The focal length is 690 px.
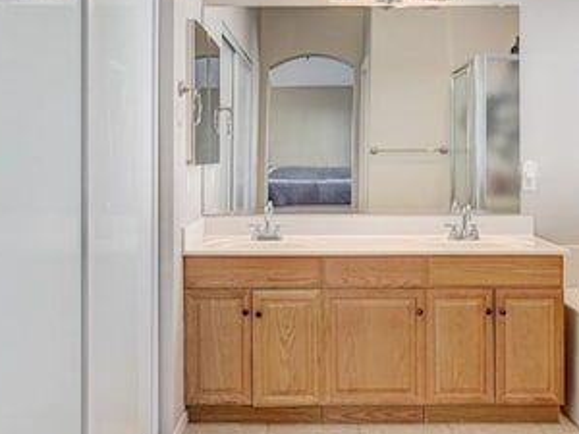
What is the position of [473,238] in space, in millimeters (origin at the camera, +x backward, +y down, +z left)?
(-3551, 105, -951)

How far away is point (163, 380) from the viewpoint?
113 inches

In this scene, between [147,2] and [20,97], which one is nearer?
[20,97]

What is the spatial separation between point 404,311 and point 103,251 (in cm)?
156

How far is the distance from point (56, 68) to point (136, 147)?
0.85m

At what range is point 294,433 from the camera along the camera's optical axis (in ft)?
10.3

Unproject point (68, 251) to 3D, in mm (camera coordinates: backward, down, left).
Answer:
(-1715, 82, 539)

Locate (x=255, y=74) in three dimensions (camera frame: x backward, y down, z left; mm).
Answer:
(-3711, -779, 183)

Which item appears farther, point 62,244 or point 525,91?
point 525,91

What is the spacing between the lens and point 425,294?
3.15m

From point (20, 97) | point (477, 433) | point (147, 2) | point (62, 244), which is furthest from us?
point (477, 433)

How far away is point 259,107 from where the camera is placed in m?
3.69

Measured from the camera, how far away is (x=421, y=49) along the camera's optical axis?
144 inches

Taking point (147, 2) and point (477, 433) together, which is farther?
point (477, 433)

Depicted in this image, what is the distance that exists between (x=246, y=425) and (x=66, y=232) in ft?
6.05

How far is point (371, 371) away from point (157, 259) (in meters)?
1.10

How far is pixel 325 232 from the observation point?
12.2 ft

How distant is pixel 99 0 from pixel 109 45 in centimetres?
14

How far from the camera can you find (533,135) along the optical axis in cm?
368

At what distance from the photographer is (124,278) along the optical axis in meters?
2.34

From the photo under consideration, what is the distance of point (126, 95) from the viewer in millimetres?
2295

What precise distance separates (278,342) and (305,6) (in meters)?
1.79

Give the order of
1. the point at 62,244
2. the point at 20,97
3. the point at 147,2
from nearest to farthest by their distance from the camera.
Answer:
the point at 20,97 → the point at 62,244 → the point at 147,2
